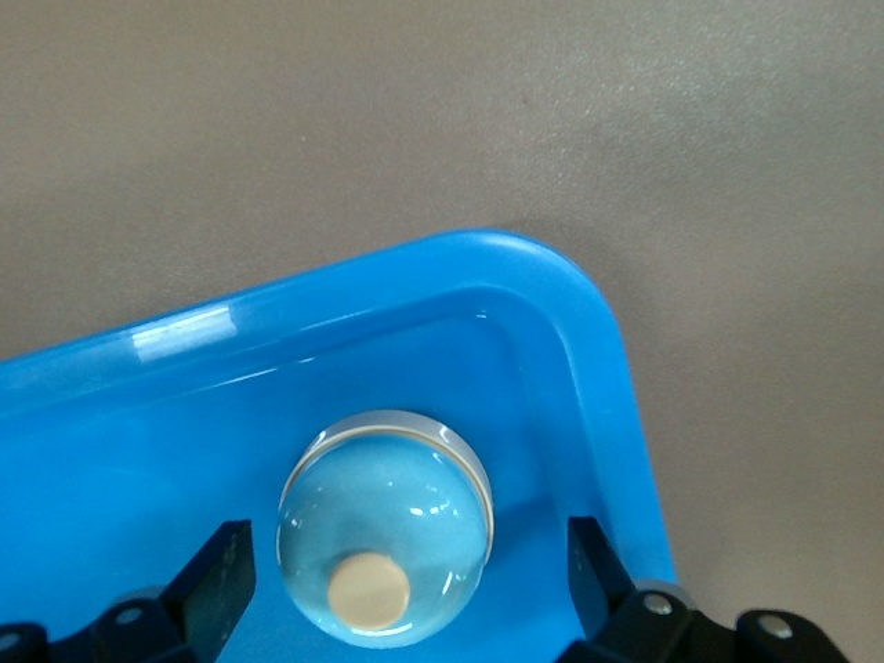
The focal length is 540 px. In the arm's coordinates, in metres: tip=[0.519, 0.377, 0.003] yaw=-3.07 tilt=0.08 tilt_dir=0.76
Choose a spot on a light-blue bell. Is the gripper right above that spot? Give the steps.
Light-blue bell: at (388, 533)
Where the gripper would land: (410, 528)
Error right in the picture ≈ -0.002 m
Error up in the picture ≈ 0.016 m
Picture right, in the arm's axes = (cos(yaw), sin(yaw)) = (cos(-3.07), sin(-3.07)) = (-0.997, -0.072)
Picture up, in the arm's axes = (-sin(yaw), cos(yaw)) = (0.072, -0.997)
Move = error right × picture right + error up × picture up = -0.002 × (-0.997, -0.072) + 0.016 × (0.072, -0.997) = (0.003, -0.016) m
Target = tip + move = (0.519, 0.377) + (0.003, -0.016) = (0.522, 0.361) m
Length of the move = √(0.003² + (-0.016)²) = 0.016 m
Lined up (within 0.02 m)? 0.016 < 0.02, so yes
